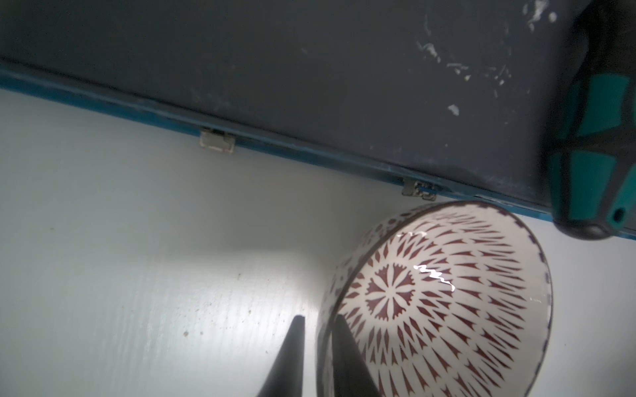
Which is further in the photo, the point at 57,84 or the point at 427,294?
the point at 427,294

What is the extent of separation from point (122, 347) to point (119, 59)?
0.407 ft

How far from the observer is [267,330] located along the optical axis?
130mm

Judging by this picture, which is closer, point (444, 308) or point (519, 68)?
point (519, 68)

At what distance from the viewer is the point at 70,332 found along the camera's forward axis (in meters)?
0.104

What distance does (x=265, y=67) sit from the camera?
0.074 metres

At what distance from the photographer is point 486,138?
0.101 m

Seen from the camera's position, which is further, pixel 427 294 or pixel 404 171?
pixel 427 294

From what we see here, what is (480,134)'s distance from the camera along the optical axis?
3.93 inches

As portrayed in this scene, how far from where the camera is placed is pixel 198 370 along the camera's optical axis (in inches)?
4.82

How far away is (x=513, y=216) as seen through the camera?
0.094 m

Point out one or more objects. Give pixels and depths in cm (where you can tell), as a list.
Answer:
- bowl (447, 292): 13.3 cm
- green-handled screwdriver (592, 155)

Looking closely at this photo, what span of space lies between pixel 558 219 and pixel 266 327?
157 mm

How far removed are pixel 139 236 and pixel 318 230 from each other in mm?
90

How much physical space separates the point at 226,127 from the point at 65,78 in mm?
42

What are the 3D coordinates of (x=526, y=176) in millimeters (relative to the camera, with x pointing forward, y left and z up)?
(110, -103, 10)

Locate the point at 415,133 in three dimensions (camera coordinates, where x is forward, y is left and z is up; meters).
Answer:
(0.092, -0.040, 0.025)

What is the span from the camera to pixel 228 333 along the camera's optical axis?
0.408 feet
